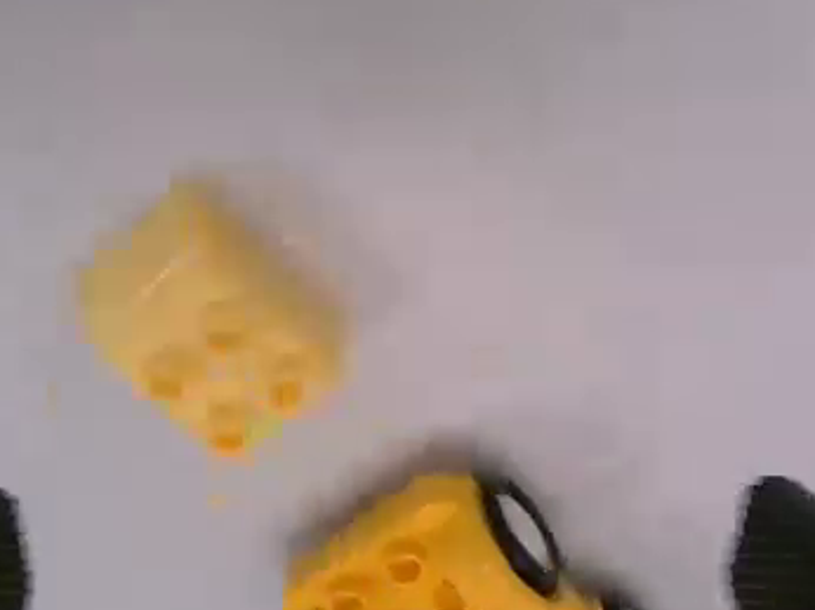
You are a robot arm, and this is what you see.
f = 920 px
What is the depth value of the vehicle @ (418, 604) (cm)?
Maybe 18.9 centimeters.

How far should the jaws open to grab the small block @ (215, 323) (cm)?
Looks like 4.9 centimeters.

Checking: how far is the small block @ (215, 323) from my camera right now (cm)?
Maybe 16.6 centimeters.

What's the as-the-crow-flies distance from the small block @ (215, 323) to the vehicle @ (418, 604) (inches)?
It comes to 3.0 inches.

